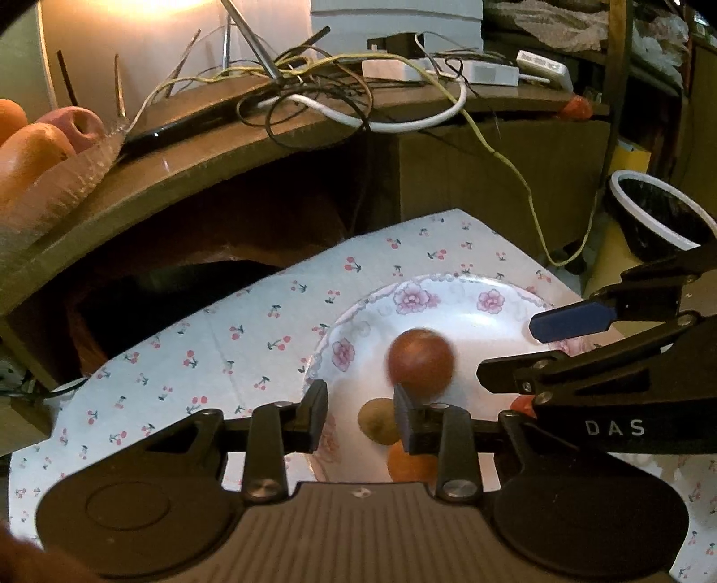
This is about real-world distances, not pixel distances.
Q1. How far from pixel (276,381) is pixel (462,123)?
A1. 28.7 centimeters.

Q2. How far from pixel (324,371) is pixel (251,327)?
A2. 9.2 centimeters.

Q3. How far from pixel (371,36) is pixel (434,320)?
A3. 52.5 centimeters.

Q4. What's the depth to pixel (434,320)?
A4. 22.7 centimeters.

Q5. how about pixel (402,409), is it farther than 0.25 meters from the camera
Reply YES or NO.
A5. NO.

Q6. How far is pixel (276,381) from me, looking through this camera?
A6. 22.2 centimeters.

